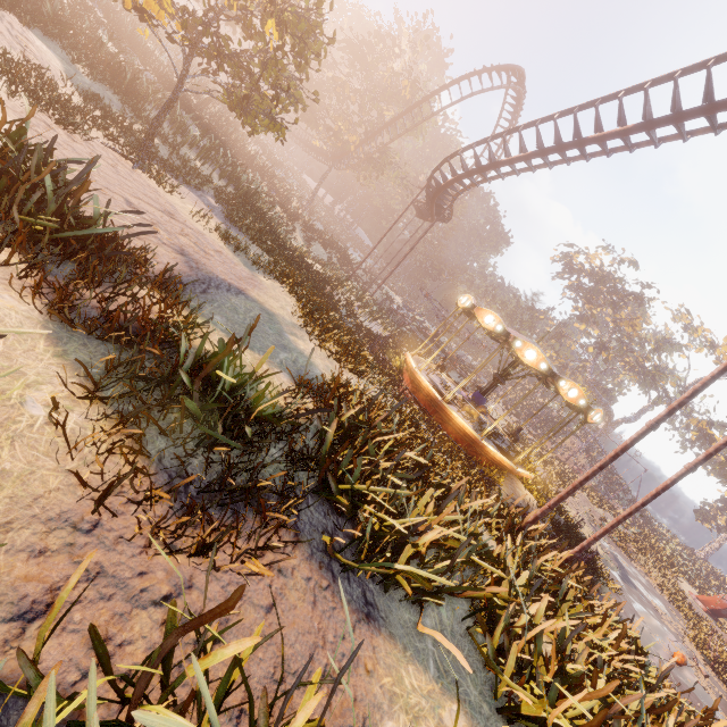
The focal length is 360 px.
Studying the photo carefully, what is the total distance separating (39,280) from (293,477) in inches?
136

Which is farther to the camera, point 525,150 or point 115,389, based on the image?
point 525,150

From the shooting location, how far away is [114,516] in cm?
268

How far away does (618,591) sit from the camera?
677 inches

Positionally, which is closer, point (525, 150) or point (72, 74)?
point (72, 74)

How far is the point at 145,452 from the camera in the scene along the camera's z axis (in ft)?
11.0

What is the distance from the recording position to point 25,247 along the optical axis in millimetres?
4215

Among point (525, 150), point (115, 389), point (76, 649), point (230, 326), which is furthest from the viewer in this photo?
point (525, 150)

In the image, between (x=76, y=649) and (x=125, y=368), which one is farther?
(x=125, y=368)

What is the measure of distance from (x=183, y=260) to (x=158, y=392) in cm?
430

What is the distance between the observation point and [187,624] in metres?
1.96

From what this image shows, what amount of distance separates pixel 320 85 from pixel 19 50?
37380 mm

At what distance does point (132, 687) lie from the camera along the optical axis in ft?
6.87

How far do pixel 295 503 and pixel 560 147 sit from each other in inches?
743

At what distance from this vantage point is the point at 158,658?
1.94 metres

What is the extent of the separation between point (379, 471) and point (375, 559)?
124cm

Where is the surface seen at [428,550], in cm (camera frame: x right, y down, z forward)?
(97, 279, 543)

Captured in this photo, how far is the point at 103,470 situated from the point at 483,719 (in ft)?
14.3

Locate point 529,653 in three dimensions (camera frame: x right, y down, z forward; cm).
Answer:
(213, 371, 465)

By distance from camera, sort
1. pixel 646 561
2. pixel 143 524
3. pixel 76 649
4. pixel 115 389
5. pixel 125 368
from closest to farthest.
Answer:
pixel 76 649 → pixel 143 524 → pixel 115 389 → pixel 125 368 → pixel 646 561

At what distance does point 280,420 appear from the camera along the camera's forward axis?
4.88 metres

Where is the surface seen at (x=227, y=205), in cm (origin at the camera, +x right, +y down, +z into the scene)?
(-526, -614, 1409)

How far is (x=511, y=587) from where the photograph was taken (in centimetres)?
524
